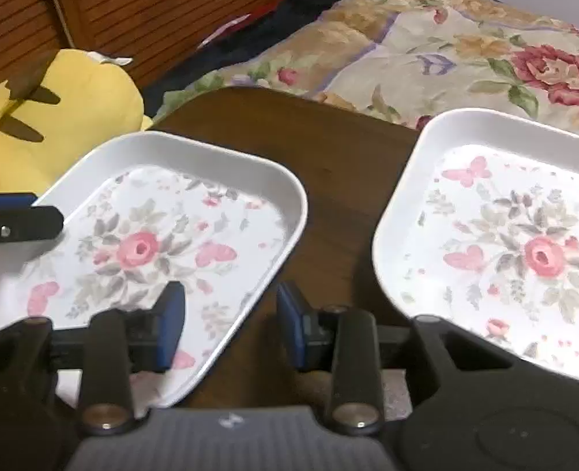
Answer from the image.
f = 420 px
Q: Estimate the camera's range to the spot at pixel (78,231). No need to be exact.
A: About 195 mm
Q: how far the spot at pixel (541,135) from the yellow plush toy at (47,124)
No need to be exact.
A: About 560 mm
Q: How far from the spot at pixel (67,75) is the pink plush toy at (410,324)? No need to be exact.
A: Not in view
